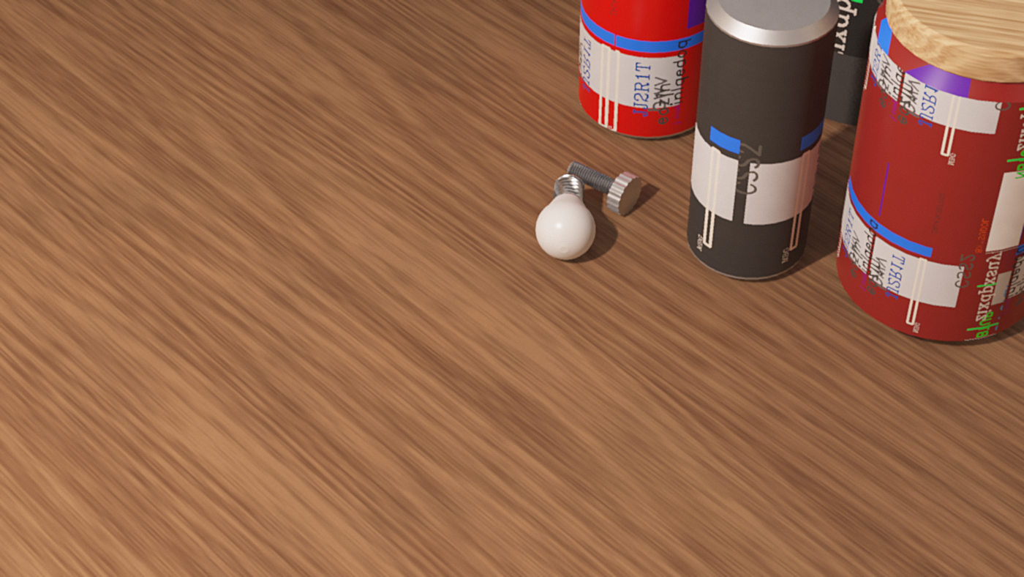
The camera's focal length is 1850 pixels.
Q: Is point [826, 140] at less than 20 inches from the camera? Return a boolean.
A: False
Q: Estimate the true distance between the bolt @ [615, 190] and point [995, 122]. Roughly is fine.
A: Approximately 8 inches
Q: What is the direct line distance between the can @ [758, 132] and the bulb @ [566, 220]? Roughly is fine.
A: Approximately 4 inches
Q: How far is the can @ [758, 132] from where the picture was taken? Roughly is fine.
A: Approximately 30 inches
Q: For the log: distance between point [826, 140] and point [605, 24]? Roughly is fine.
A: Approximately 5 inches
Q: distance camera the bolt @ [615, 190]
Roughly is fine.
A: Approximately 33 inches
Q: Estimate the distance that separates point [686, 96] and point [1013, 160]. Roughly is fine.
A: Approximately 8 inches
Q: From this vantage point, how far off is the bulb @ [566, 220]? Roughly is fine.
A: Approximately 32 inches
